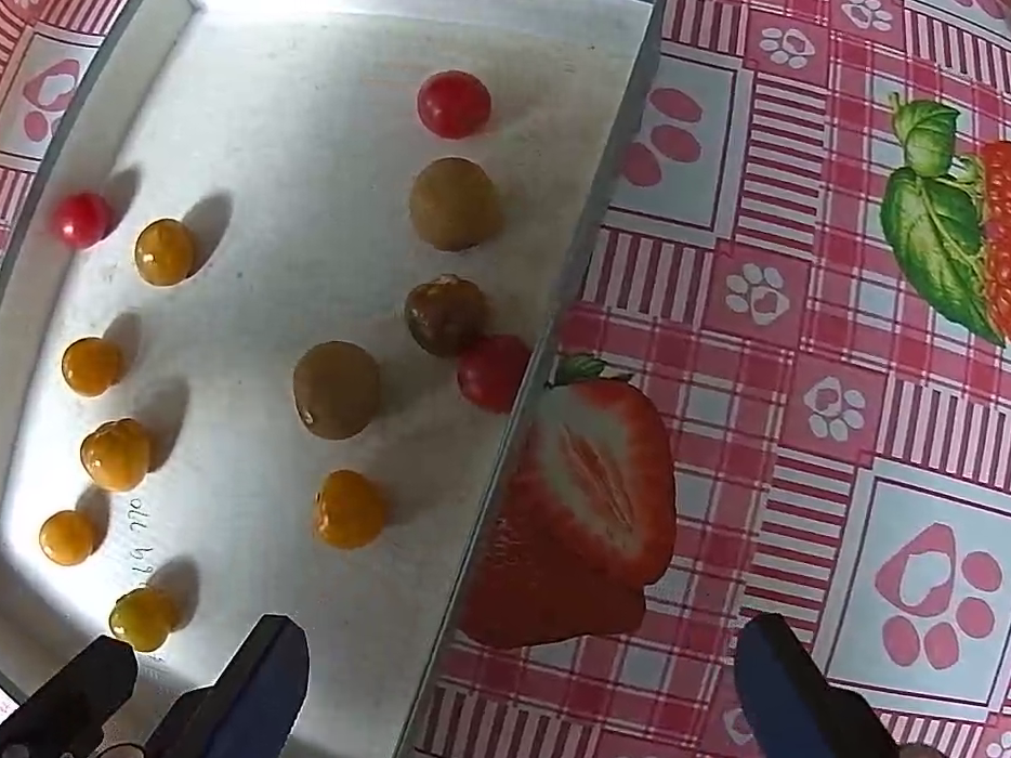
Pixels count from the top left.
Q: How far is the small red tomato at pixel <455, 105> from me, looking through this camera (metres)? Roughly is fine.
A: 0.18
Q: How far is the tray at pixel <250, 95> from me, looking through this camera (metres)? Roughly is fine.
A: 0.21
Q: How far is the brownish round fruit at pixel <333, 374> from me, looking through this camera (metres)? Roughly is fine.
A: 0.18
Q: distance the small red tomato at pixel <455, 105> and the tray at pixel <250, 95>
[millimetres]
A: 92
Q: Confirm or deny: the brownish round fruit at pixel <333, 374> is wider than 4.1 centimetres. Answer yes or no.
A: no
